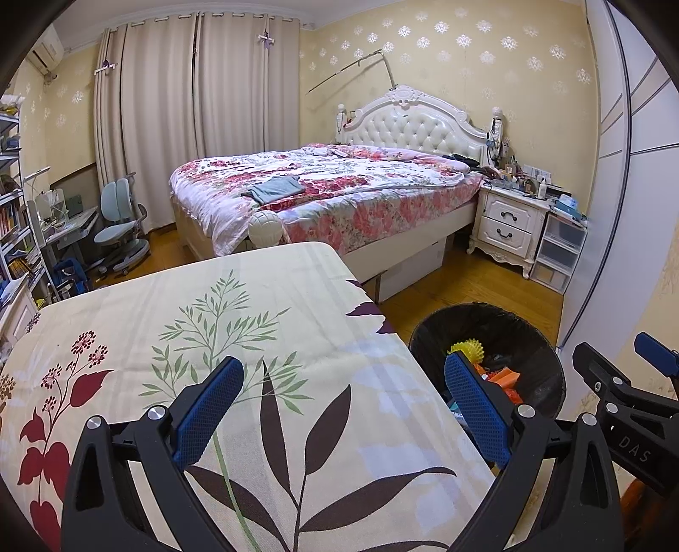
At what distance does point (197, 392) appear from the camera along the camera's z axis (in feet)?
0.265

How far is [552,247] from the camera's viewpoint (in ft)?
4.452

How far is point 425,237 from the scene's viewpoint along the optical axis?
1.313 m

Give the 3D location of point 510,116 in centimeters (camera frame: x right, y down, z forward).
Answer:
(138.3, -137.8, 144.6)

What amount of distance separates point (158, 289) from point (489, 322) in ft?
1.938

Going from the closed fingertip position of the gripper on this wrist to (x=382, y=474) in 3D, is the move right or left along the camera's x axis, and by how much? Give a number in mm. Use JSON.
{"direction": "right", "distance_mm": 31}

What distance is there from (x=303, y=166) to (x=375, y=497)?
4.549 feet

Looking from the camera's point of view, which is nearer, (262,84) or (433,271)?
(433,271)

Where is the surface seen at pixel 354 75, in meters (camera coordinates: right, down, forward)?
(0.161, -2.415, 2.281)

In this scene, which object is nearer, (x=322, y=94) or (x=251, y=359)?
(x=251, y=359)

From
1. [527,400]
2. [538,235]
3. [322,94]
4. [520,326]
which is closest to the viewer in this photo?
[527,400]

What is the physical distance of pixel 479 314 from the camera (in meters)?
0.432

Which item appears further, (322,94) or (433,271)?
(322,94)

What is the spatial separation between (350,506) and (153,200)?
300.6cm

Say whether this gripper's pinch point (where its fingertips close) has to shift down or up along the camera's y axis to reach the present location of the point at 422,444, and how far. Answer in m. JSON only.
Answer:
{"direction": "down", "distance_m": 0.097}

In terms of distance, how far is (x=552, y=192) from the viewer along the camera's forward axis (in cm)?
137.1

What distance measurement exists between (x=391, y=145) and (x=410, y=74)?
2.690 feet

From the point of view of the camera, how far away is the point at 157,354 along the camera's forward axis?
0.244 meters

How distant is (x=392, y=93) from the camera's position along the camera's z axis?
6.660 ft

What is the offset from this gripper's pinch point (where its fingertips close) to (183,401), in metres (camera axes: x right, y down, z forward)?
(-0.056, 0.007, -0.056)

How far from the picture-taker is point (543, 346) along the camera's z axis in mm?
342

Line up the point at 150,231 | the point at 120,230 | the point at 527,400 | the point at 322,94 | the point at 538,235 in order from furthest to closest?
the point at 322,94 → the point at 150,231 → the point at 120,230 → the point at 538,235 → the point at 527,400

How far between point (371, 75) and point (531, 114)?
172.5cm

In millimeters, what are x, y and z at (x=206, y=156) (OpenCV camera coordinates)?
(-1475, -1416, 2328)

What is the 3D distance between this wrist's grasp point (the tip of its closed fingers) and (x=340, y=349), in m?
0.142

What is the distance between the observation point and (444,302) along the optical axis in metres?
1.351

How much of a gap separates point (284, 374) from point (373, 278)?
3.262ft
